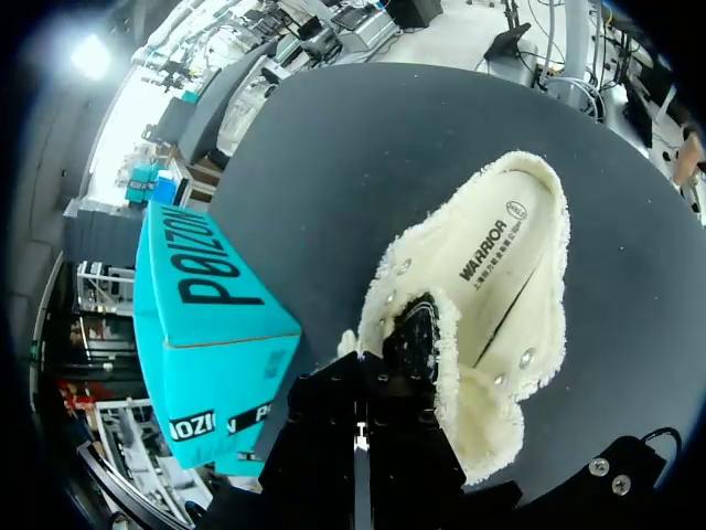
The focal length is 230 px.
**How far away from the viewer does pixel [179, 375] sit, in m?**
0.134 m

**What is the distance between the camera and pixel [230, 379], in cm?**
18.8 cm

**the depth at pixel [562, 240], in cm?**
10.2 cm

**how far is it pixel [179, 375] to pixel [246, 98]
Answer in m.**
3.047 m

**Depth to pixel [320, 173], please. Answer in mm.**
269 mm

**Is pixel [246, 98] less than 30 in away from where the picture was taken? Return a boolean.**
False

